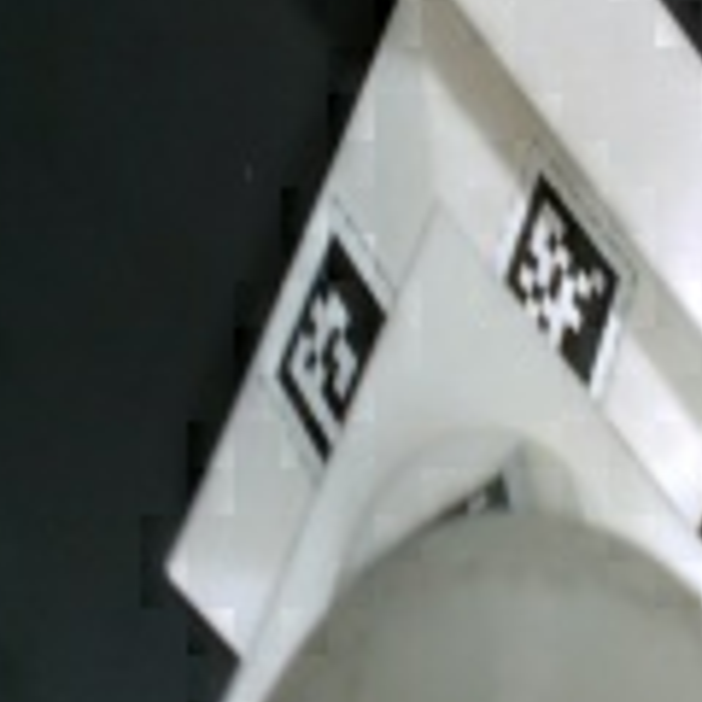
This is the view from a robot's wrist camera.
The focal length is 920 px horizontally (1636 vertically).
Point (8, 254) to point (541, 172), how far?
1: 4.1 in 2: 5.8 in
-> 1: 4.1 in
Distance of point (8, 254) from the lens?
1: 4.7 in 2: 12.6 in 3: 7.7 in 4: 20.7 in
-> 3: 7.7 in
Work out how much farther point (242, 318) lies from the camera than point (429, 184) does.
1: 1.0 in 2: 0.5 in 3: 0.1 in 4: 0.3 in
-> 1: 1.0 in
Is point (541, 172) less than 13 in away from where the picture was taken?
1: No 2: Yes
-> 2: Yes
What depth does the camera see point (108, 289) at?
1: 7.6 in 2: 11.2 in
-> 1: 7.6 in
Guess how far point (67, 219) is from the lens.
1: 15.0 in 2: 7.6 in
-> 2: 7.6 in
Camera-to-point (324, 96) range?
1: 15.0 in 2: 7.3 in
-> 2: 7.3 in
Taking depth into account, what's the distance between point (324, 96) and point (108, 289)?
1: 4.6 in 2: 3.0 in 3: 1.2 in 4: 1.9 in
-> 4: 1.9 in
